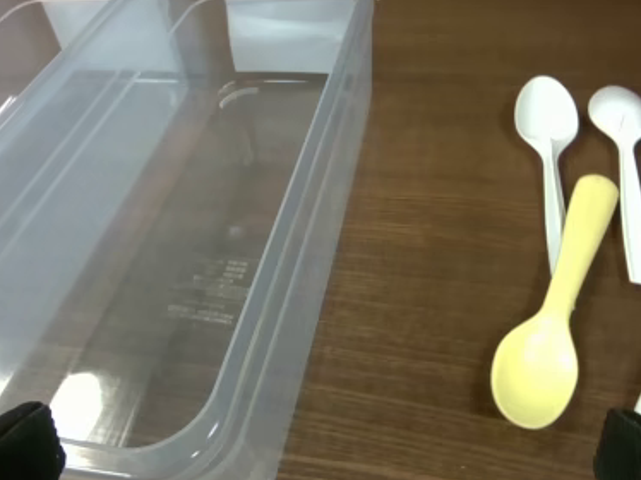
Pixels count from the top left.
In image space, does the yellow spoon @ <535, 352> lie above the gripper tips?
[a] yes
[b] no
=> a
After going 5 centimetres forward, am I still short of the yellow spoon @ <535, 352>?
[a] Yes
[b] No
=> a
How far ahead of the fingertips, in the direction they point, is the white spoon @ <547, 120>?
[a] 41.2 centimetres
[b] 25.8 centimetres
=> b
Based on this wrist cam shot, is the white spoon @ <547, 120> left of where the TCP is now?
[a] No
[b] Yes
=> a
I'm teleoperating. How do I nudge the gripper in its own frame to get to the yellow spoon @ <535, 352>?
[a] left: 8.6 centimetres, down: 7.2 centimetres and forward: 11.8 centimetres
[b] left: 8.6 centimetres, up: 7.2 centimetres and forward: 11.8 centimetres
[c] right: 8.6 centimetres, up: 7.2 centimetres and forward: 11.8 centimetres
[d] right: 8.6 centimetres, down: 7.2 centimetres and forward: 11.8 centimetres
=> d
